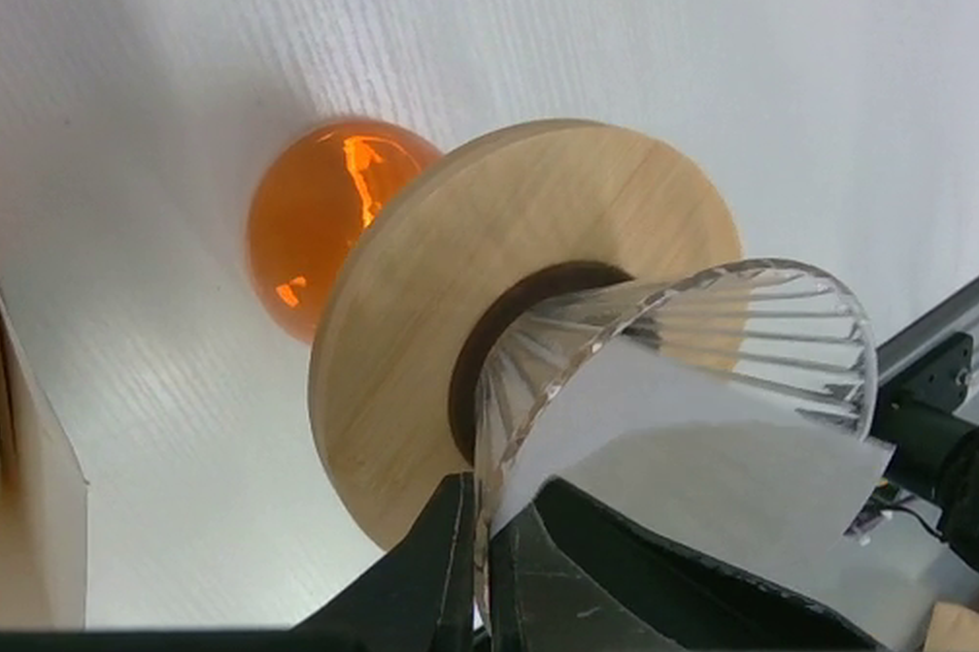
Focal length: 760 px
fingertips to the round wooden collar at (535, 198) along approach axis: 0.052 meters.
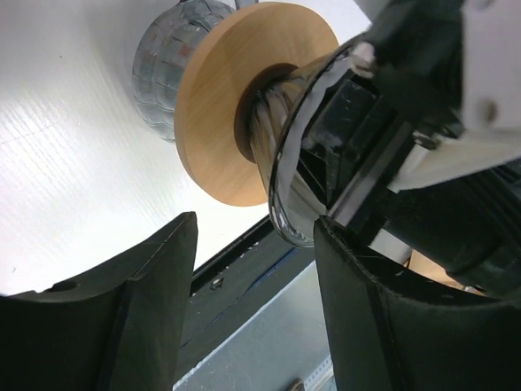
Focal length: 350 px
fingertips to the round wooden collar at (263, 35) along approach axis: 0.085 meters.
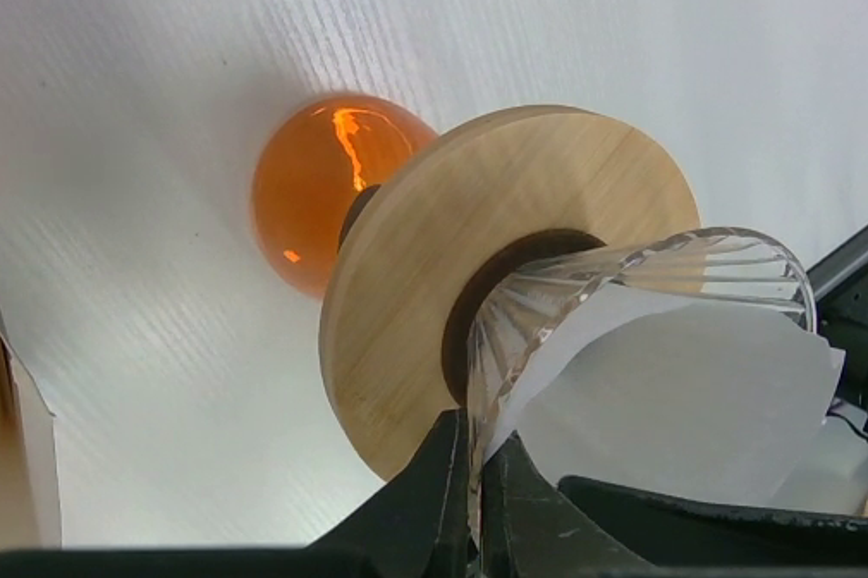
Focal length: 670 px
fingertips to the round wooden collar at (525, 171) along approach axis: 0.048 meters.
